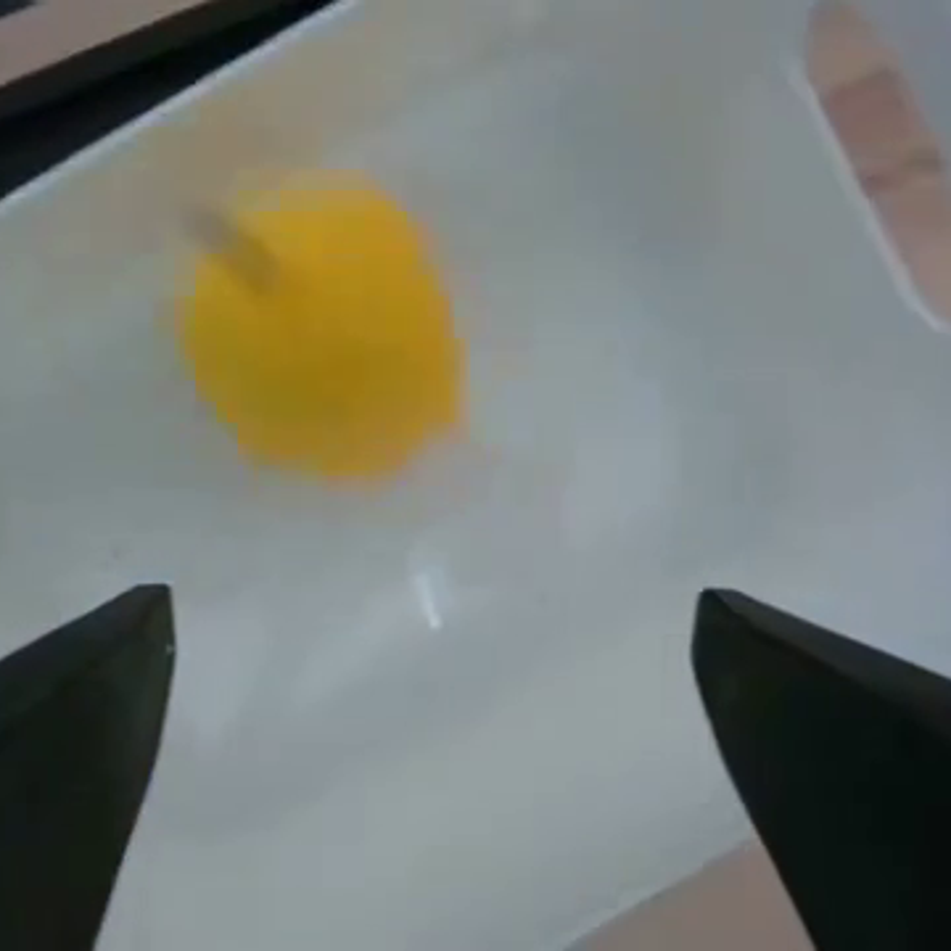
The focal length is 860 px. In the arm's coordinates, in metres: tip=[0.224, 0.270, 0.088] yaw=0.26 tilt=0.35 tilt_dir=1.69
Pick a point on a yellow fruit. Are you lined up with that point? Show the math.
Yellow fruit: pixel (320, 342)
Where the gripper would land: (397, 568)
Error right in the image ≈ -0.016 m
Error up in the image ≈ 0.051 m
Image right, in the arm's axes = (cos(yaw), sin(yaw)) = (cos(0.26), sin(0.26)) = (0.966, 0.257)
Image up, in the arm's axes = (-sin(yaw), cos(yaw)) = (-0.257, 0.966)
Move = error right · image right + error up · image up = -0.016 · (0.966, 0.257) + 0.051 · (-0.257, 0.966) = (-0.029, 0.045) m
Target = tip + move = (0.224, 0.270) + (-0.029, 0.045) = (0.195, 0.315) m
Distance to move = √((-0.029)² + 0.045²) = 0.054 m
Lined up (within 0.02 m)? 0.054 ≥ 0.02, so no
